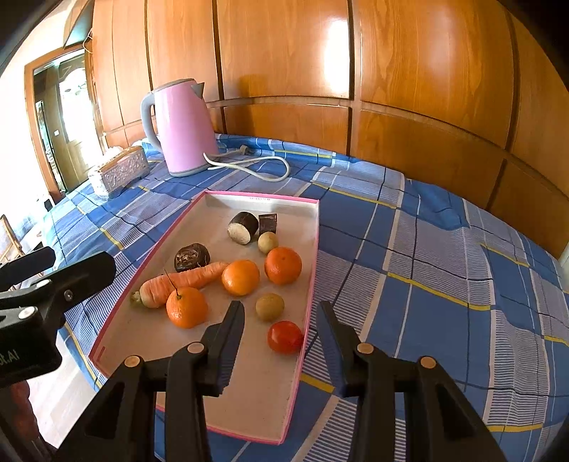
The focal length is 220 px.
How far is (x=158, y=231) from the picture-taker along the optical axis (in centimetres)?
31.8

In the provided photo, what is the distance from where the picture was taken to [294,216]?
0.327m

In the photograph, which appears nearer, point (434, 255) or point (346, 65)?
point (434, 255)

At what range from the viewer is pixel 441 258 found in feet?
0.840

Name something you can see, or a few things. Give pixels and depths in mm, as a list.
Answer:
- shallow pink-edged tray [313,249]: 246 mm
- pink kettle [185,128]: 415 mm
- red tomato [285,337]: 166 mm
- dark round fruit [192,256]: 235 mm
- dark chunk [267,223]: 274 mm
- blue checked tablecloth [427,267]: 247 mm

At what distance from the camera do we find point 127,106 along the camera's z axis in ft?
2.311

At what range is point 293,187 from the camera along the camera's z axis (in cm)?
39.4

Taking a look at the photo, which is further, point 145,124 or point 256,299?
point 145,124

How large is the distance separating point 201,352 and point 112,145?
5.071 feet

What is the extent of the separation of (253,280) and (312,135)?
428mm

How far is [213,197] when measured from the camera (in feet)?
1.113

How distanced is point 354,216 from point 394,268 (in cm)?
11.3

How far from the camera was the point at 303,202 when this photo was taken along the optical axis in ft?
1.031

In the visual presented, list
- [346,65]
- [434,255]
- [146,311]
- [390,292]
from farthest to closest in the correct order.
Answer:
[346,65]
[434,255]
[390,292]
[146,311]

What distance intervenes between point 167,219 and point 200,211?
6.9 centimetres

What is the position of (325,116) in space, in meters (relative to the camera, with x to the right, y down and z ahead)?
(0.108, -0.310, 0.440)

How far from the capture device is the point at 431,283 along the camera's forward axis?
0.745 feet

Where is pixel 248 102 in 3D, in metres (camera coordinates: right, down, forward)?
(-0.088, -0.400, 0.503)
